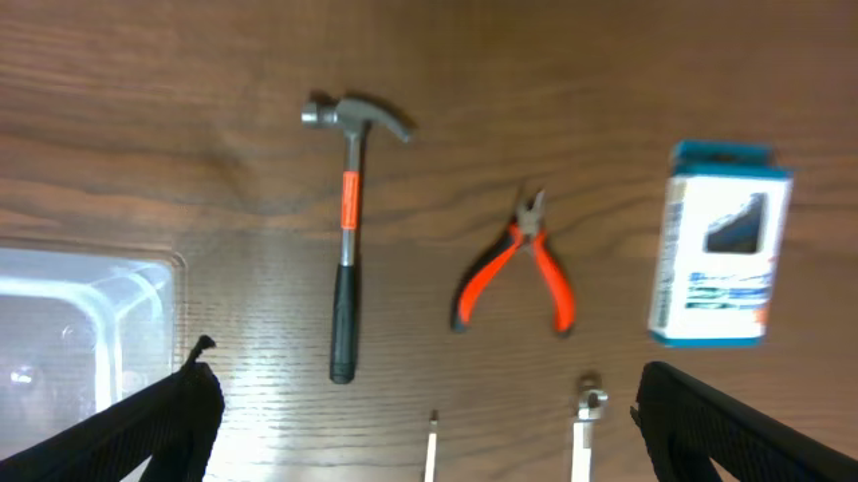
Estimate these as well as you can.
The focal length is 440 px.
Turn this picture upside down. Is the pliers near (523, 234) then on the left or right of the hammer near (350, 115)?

left

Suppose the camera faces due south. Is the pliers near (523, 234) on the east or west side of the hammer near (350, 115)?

west

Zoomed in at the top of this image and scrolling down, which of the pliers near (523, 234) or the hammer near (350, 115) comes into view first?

the hammer

